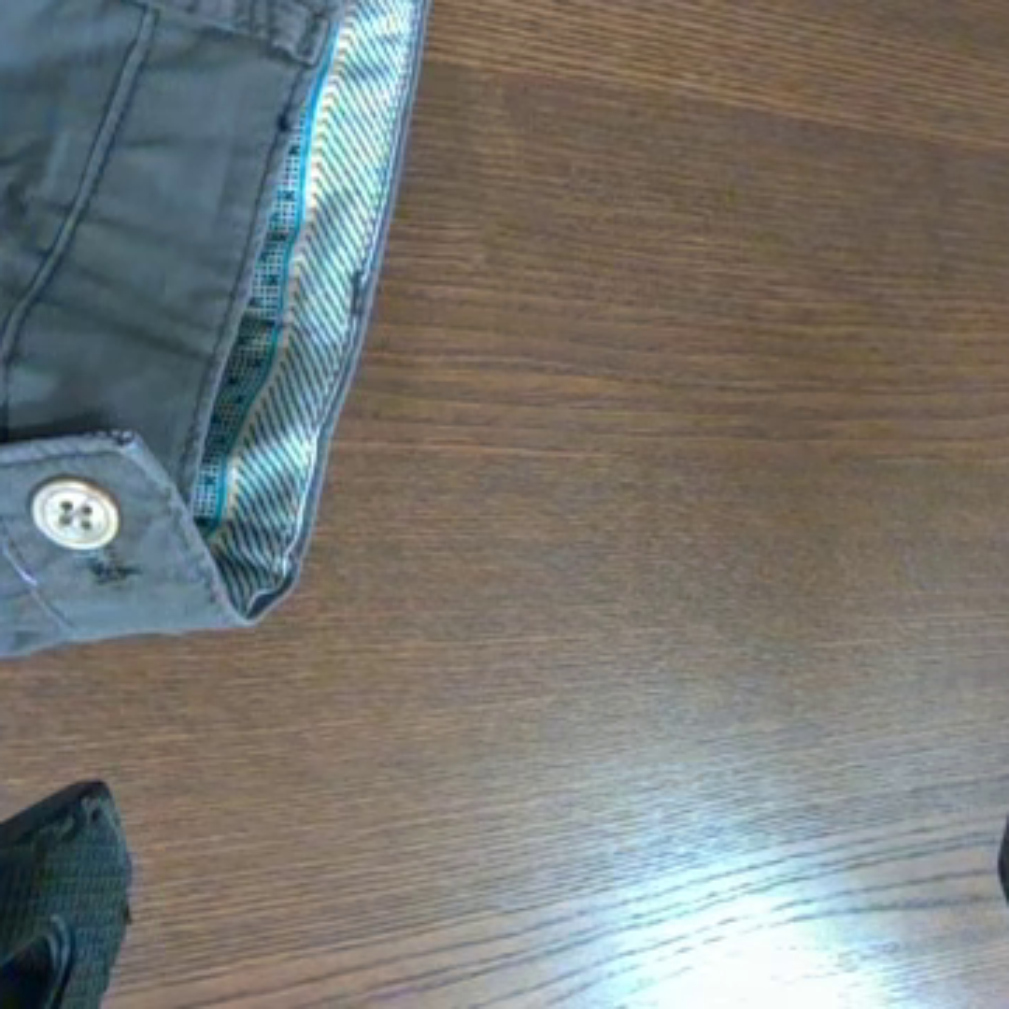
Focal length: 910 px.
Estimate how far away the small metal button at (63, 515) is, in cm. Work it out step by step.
Actual size: about 1.6 cm
Edge pixels: (32, 515), (119, 515)
Apparent size = 119 - 32 = 87 px
Distance from the camera = focal length * actual size / apparent size = 910 * 1.6 / 87 = 16.7 cm
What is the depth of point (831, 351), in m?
0.29
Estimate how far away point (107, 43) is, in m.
0.19
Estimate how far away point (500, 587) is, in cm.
26.0
